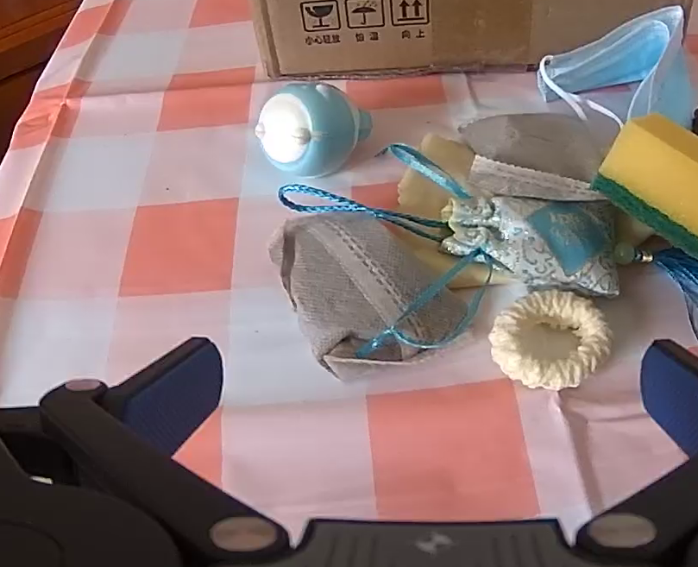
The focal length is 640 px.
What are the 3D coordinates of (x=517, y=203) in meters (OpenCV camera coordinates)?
(0.069, -0.032, 0.257)

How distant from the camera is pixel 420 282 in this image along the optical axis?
0.248m

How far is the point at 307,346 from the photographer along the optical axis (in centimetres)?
26.0

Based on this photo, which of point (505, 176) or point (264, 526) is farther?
point (505, 176)

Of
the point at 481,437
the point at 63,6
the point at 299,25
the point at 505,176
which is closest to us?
the point at 481,437

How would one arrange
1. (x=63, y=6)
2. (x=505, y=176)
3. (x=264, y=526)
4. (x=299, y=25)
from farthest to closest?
(x=63, y=6)
(x=299, y=25)
(x=505, y=176)
(x=264, y=526)

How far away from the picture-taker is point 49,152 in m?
0.343

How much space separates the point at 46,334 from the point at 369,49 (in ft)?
0.747

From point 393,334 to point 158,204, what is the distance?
0.150 metres

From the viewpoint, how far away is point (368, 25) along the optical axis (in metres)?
0.331

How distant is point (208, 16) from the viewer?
1.386 ft

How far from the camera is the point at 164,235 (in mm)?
305

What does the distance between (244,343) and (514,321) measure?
0.109 metres

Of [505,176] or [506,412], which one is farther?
[505,176]

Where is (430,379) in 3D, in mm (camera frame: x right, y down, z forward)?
(31, 37, 243)

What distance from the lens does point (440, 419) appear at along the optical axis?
0.234m

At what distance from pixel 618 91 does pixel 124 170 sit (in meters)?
0.272

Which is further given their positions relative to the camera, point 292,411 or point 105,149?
point 105,149

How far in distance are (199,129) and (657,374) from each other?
0.949 ft

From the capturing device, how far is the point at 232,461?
23.3 cm

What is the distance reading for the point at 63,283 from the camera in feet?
0.957

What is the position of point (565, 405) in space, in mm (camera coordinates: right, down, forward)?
(79, 47, 229)

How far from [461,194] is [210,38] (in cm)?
23.1
